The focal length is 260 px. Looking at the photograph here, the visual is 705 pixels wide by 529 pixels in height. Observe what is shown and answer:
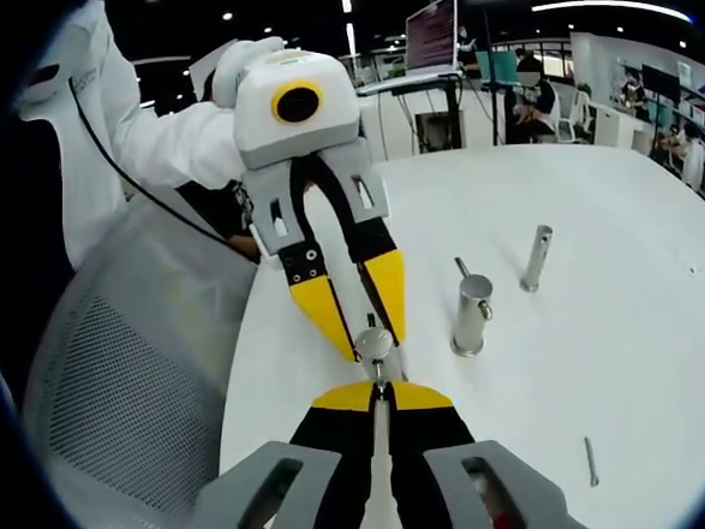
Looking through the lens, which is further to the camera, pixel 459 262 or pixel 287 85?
pixel 459 262

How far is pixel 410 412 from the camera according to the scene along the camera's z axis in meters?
0.076

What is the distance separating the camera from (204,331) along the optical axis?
237mm

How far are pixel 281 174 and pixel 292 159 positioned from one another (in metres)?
0.013

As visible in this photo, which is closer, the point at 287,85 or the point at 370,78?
the point at 287,85

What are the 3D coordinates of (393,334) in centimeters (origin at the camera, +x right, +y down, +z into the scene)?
(2.1, 3.6, 12.7)

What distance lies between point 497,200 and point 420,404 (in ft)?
1.047

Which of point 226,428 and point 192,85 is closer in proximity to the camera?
point 226,428

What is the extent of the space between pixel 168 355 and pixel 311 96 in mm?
250

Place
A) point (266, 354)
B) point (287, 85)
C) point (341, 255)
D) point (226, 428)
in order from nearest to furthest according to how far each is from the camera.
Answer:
1. point (287, 85)
2. point (226, 428)
3. point (266, 354)
4. point (341, 255)

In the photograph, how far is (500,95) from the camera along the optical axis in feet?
4.707

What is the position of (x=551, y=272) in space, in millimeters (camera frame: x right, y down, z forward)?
(192, 6, 193)

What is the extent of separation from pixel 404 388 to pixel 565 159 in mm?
596

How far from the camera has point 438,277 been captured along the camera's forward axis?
230 mm

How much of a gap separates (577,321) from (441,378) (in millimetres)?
129

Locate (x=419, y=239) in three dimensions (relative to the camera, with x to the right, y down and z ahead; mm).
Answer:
(75, -28, 279)

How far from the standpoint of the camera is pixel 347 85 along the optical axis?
0.113 metres

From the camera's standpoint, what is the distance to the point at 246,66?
0.334 ft

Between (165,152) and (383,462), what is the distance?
1.121 feet

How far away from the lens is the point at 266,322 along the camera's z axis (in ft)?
0.786

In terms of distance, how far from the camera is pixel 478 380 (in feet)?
0.482

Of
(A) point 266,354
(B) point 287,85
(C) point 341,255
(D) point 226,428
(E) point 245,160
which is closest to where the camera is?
(B) point 287,85

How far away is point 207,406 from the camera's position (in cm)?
19.6
